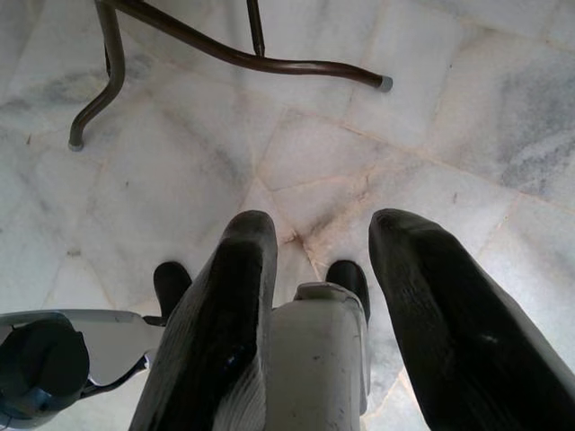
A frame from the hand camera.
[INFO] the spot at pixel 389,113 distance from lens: 25.5 inches
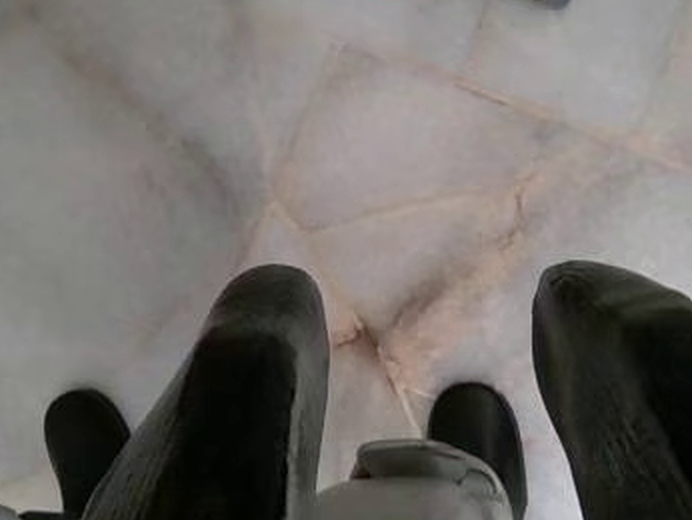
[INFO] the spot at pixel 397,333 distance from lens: 25.8 inches
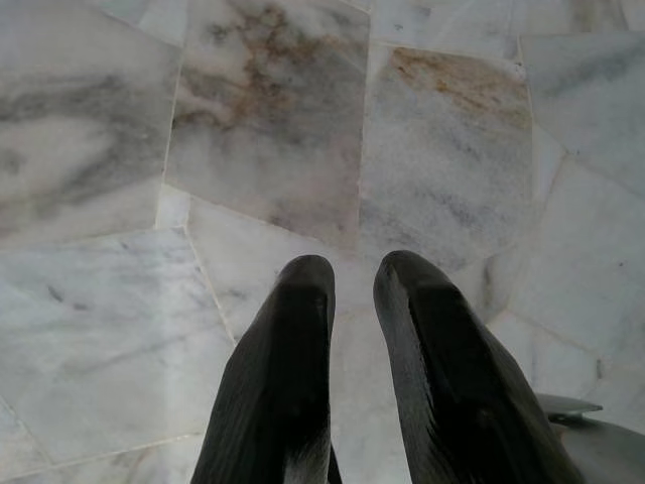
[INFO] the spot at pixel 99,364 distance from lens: 25.0 inches
